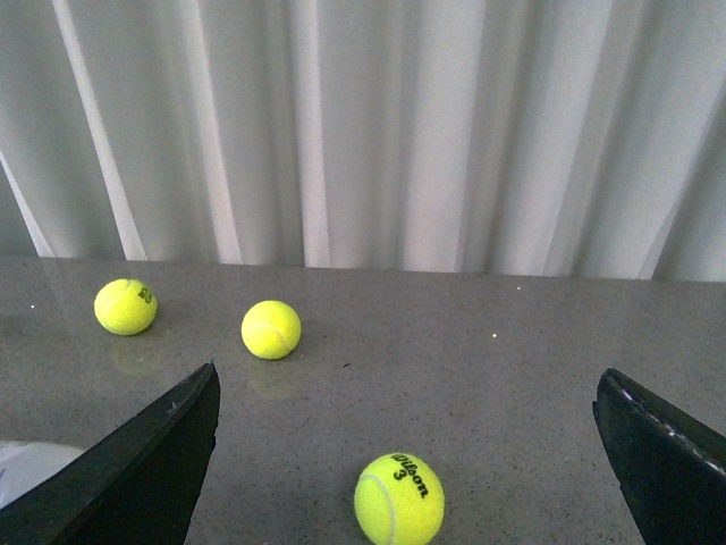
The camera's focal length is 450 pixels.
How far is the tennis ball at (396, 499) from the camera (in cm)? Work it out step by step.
True span: about 6.6 cm
Endpoints: (354, 499), (444, 499)
Span in pixels = 444 - 354 = 90 px
Depth = focal length * true span / span in pixels = 450 * 6.6 / 90 = 33.0 cm
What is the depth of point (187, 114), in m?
0.621
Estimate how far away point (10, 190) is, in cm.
67.1
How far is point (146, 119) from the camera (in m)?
0.625
